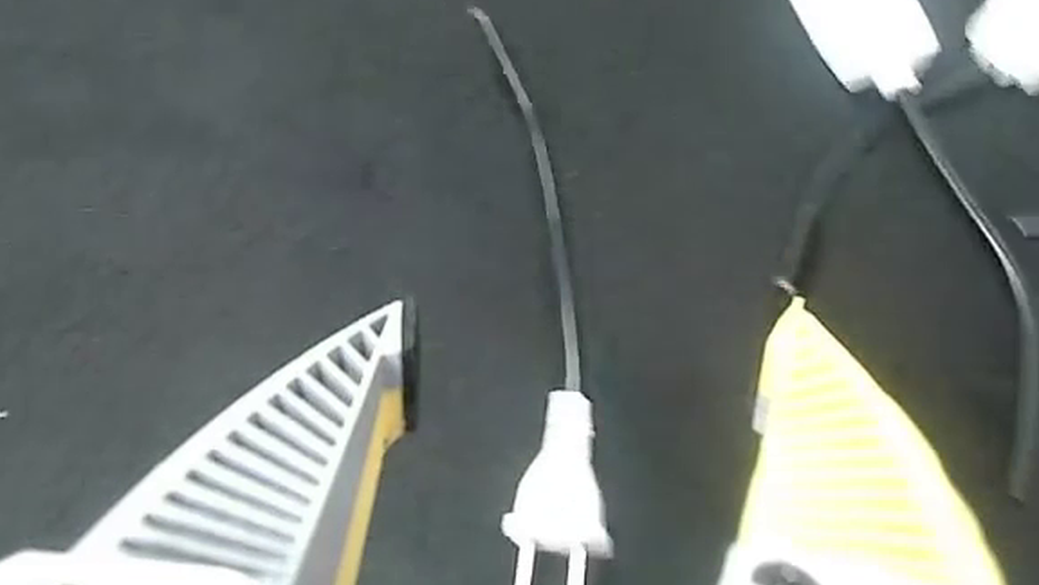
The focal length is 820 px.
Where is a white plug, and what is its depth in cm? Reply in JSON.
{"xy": [556, 515], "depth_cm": 19.5}
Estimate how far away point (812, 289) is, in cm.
23.3
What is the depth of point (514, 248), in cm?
23.8
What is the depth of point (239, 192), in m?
0.245
